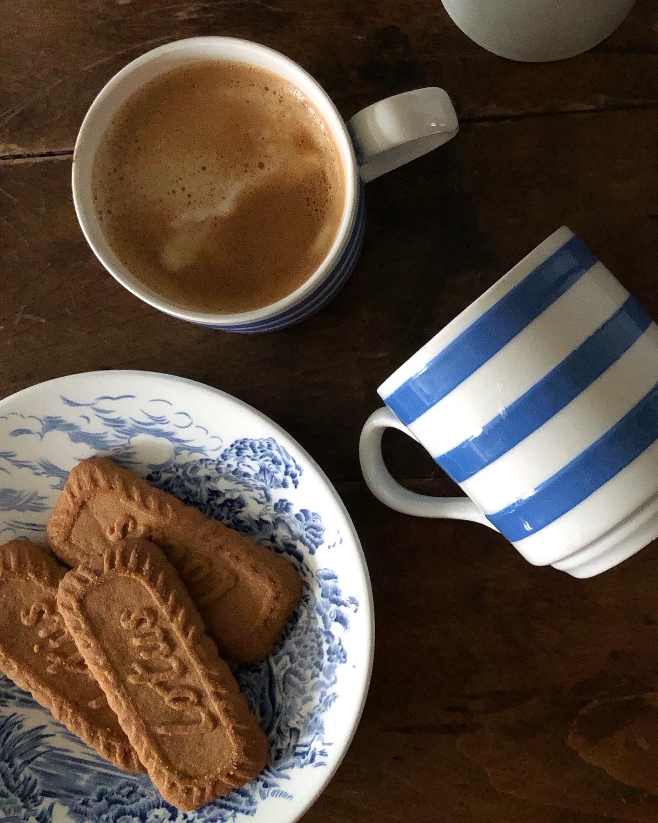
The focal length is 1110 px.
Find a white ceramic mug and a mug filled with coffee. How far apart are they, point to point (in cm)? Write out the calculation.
White ceramic mug: at (355, 146), depth ≈ 31.0 cm
Mug filled with coffee: at (237, 179), depth ≈ 33.3 cm
Offset across the image ≈ 3.5 cm
Depth offset = 33.3 − 31.0 = 2.3 cm
Straight-line distance = √(offset across the image² + depth offset²) = √(3.5² + 2.3²) = 4.2 cm
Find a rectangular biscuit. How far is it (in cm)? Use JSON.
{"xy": [161, 675], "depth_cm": 34.7}
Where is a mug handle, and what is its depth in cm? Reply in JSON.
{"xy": [395, 489], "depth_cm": 33.5}
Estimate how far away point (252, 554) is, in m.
0.349
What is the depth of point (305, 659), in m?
0.356
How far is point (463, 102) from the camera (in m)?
0.358
